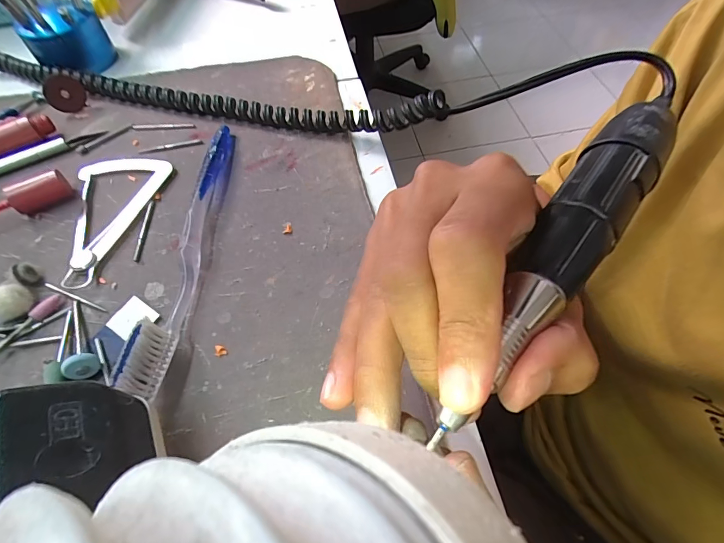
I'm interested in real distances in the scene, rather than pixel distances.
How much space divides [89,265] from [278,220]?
0.105 metres

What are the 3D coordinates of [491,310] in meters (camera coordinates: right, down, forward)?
(0.033, 0.010, 0.103)

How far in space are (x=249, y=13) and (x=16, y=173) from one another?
26.3cm

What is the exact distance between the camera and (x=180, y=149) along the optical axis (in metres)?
0.270

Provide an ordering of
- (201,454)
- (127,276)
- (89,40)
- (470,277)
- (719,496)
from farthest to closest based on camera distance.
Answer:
(89,40) > (719,496) > (127,276) > (201,454) > (470,277)

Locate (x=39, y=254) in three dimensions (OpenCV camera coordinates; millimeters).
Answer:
(-185, -10, 228)

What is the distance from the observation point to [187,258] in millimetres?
211

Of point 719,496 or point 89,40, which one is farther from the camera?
point 89,40

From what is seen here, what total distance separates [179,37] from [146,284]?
392 mm

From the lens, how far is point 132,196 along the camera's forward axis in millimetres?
246

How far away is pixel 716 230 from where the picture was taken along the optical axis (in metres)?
0.200

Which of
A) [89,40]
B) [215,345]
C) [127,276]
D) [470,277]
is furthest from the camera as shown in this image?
[89,40]

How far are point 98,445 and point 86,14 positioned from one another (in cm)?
34.9

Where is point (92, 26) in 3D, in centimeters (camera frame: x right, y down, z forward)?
(-21.8, -19.7, 32.1)

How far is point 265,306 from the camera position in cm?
20.4

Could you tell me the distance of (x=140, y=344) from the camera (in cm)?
17.1

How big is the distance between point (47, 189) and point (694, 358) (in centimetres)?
37.8

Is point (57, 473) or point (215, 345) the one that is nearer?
point (57, 473)

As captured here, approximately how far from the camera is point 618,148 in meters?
0.148

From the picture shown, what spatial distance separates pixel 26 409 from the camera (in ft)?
0.382

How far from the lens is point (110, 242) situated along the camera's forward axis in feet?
0.741

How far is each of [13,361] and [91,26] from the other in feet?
0.906

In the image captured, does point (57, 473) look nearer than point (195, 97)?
Yes
